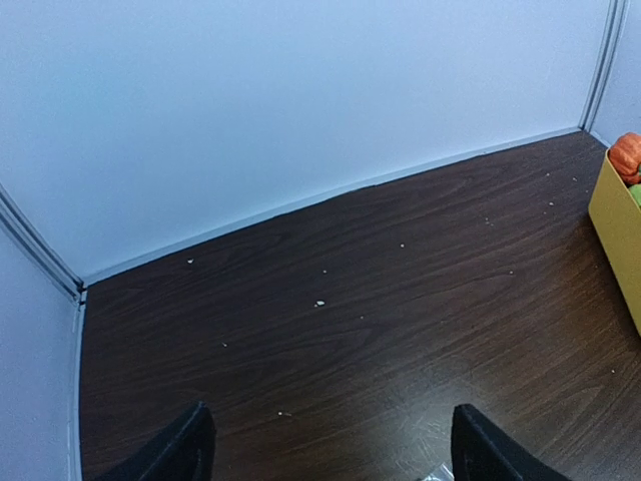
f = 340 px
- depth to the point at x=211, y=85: 376 mm
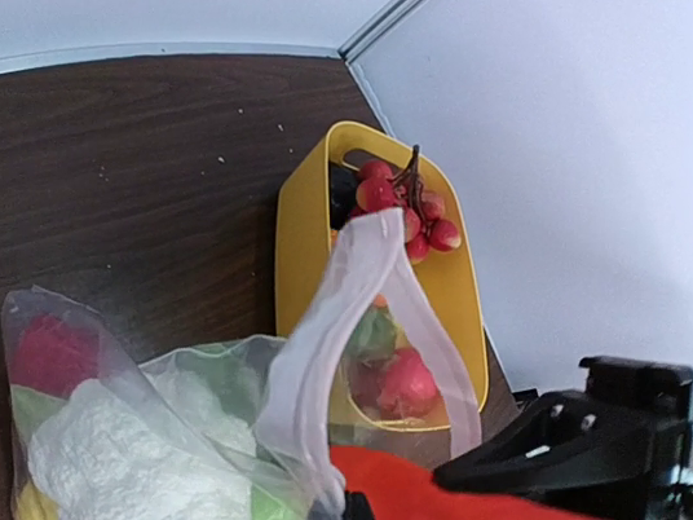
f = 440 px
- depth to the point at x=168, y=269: 381 mm
